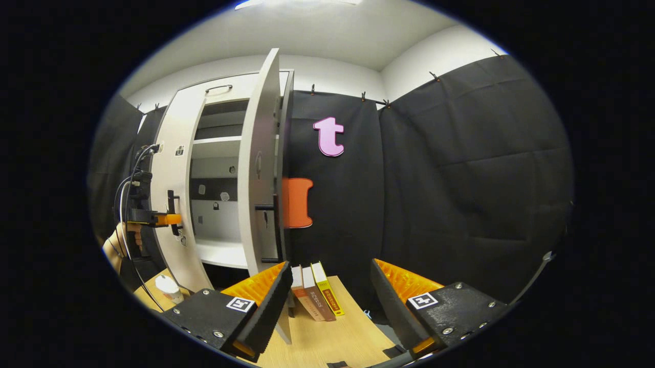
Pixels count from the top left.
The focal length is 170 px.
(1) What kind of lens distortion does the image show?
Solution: Fisheye distortion
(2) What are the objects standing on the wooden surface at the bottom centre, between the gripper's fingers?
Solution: Books
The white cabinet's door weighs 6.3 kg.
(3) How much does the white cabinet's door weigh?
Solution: 6.3 kg
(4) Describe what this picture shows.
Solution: A fisheye view past two gripper fingers shows a white cabinet with an open door, some books on a wooden surface, and black cloth hung on the walls with a pink letter t on it.
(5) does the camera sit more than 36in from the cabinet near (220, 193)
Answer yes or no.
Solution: No
